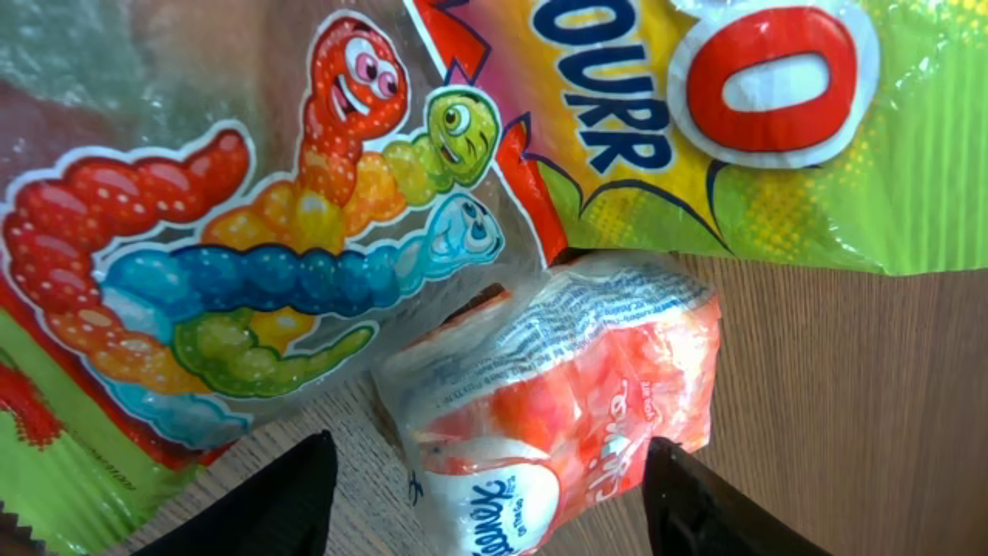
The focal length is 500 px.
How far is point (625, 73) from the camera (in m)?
0.07
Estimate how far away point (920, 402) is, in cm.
24.7
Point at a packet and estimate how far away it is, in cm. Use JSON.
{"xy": [533, 394], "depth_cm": 8.6}
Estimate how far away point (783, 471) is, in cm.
20.7
